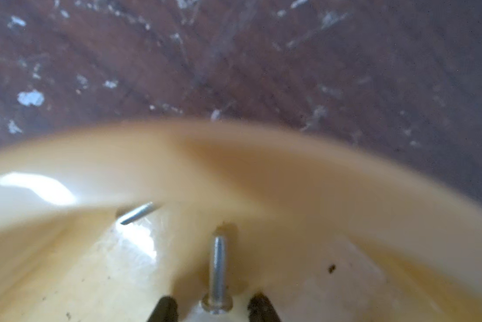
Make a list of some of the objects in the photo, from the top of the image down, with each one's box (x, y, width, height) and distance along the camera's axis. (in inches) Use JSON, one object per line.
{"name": "silver metal screw", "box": [117, 202, 44, 23], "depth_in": 3.5}
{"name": "silver metal screw", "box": [201, 234, 31, 81], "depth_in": 3.6}

